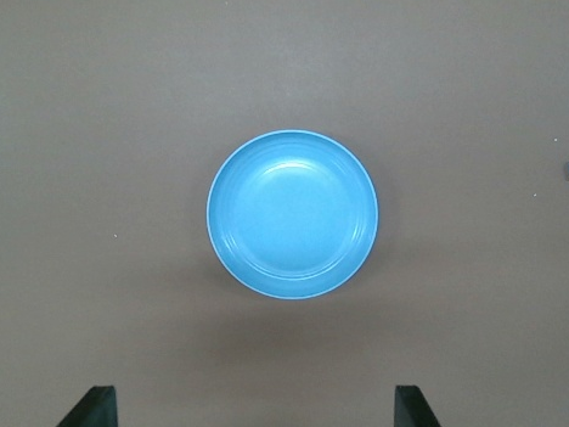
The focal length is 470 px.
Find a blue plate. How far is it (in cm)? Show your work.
Pixel: (292, 203)
Edge pixels: (207, 214), (377, 214)
Size in the image = 377 - 207 = 170 px
Actual size ~ 19.6 cm
Distance = focal length * actual size / size in the image = 470 * 19.6 / 170 = 54.2 cm
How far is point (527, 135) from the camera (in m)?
0.552
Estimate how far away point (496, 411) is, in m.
0.603
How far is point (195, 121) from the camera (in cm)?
55.0
